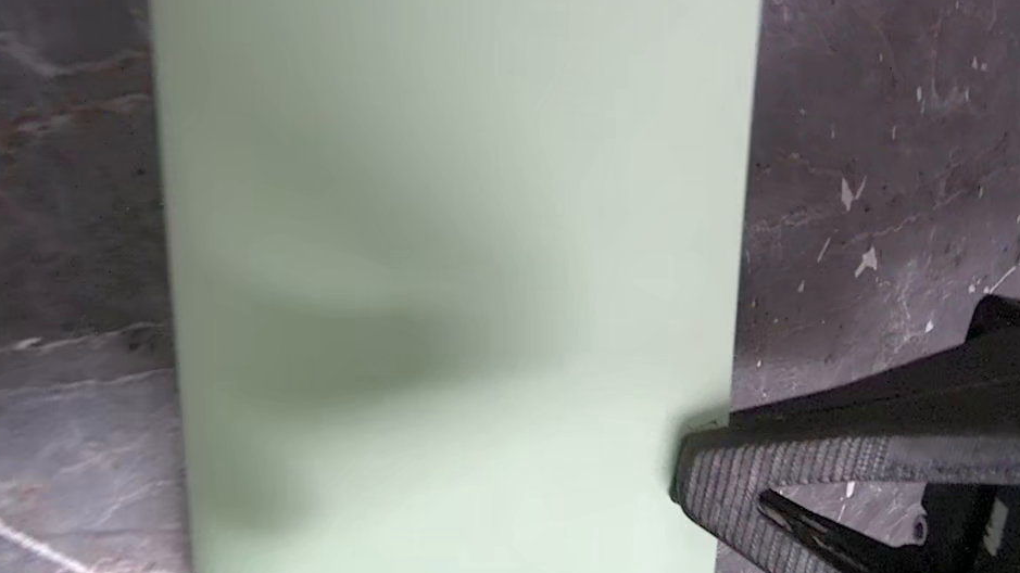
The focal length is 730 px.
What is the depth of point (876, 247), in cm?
23.0
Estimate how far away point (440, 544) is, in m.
0.125
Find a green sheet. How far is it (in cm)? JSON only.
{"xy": [453, 74], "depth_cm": 11.3}
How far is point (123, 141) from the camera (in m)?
0.119
